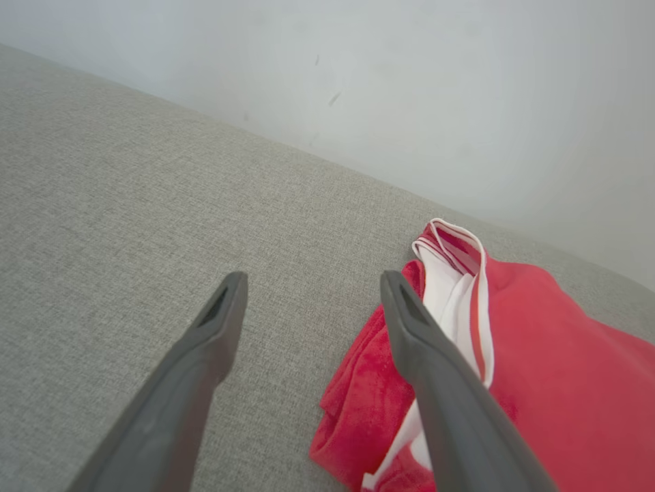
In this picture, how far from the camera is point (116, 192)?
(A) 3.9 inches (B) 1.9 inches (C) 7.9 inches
C
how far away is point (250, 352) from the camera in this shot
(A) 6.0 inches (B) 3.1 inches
A
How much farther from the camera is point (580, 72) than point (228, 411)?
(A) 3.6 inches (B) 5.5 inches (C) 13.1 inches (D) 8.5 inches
D
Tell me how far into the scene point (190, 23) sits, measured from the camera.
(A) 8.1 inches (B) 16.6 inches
B
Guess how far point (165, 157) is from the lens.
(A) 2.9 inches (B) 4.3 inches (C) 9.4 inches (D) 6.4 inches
C
